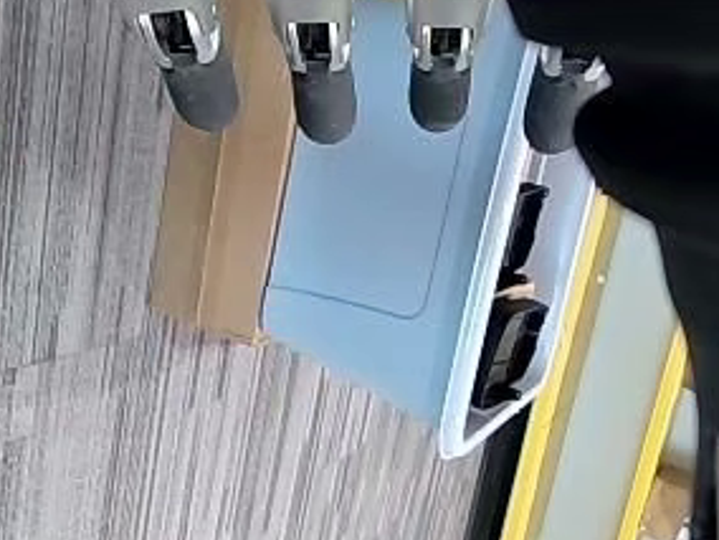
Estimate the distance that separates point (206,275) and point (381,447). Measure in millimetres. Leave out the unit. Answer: 799
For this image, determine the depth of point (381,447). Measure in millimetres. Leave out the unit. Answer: 1574
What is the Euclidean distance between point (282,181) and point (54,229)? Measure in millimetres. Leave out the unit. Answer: 225
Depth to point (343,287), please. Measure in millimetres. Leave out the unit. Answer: 799
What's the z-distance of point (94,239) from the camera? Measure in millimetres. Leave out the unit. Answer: 818
